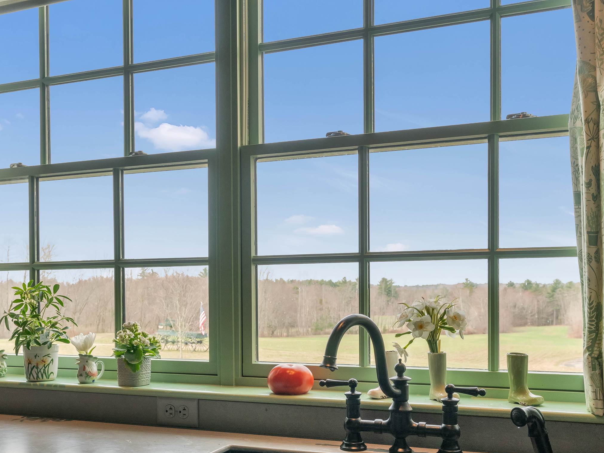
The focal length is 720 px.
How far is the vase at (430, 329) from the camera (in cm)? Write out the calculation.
Endpoints: (438, 295), (438, 401)
Physical span ≈ 23.7 cm
Apparent span = 401 - 295 = 106 px
Depth = focal length * physical span / apparent span = 720 * 23.7 / 106 = 161.0 cm
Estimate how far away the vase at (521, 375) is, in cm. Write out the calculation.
Endpoints: (524, 353), (526, 405)
Physical span ≈ 11.2 cm
Apparent span = sqrt((526 - 524)^2 + (405 - 353)^2) = 52 px
Depth = focal length * physical span / apparent span = 720 * 11.2 / 52 = 155.1 cm
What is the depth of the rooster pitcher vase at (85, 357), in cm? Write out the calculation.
Endpoints: (83, 333), (92, 382)
Physical span ≈ 13.3 cm
Apparent span = sqrt((92 - 83)^2 + (382 - 333)^2) = 50 px
Depth = focal length * physical span / apparent span = 720 * 13.3 / 50 = 191.5 cm
